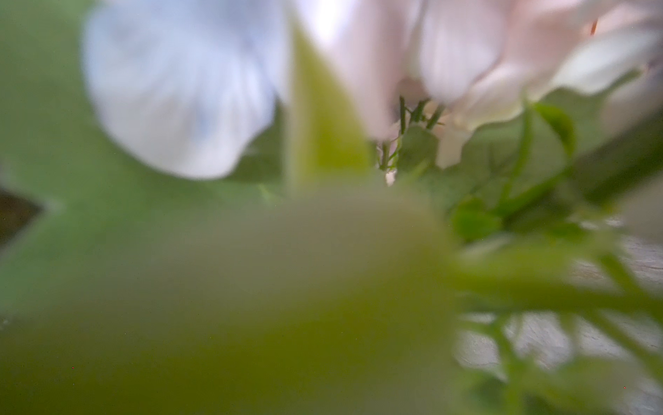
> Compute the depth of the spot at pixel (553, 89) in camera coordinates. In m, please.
roughly 0.065 m
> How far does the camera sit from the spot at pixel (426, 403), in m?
roughly 0.056 m
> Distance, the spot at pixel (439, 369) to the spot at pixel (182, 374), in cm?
roughly 7.1 cm
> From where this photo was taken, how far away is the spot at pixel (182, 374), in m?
roughly 0.045 m
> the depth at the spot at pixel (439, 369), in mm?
roughly 76 mm
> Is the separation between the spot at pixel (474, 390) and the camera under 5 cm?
no
